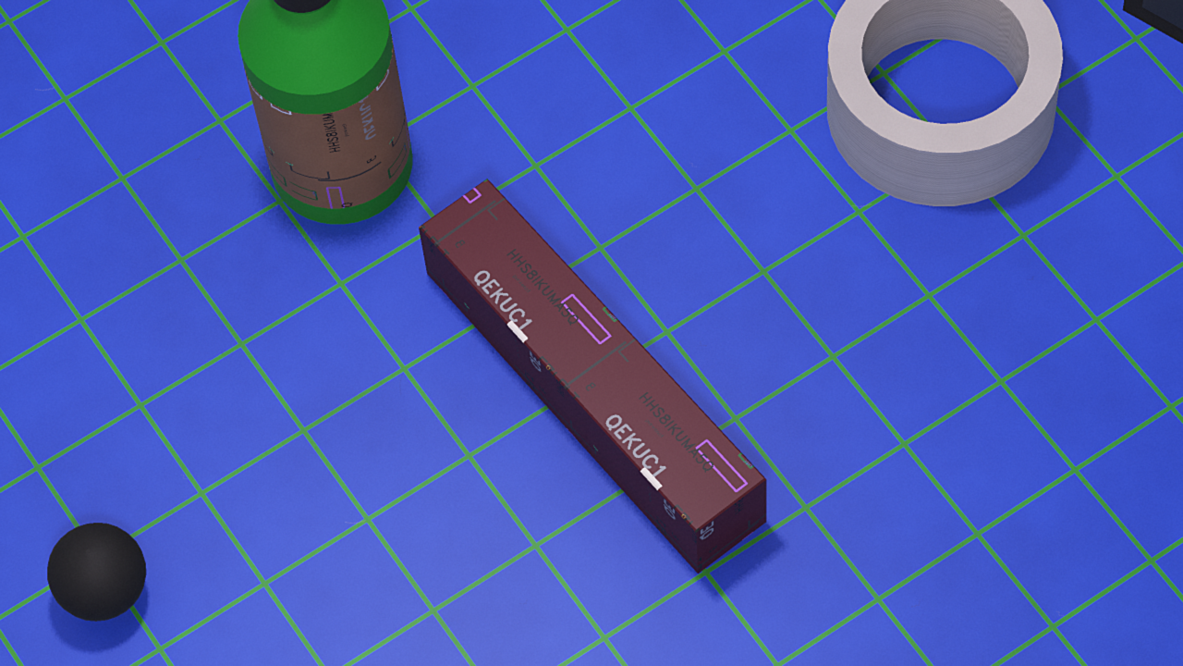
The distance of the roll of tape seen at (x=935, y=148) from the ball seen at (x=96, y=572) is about 0.42m.
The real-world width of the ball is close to 0.04m.
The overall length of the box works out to 0.20m.
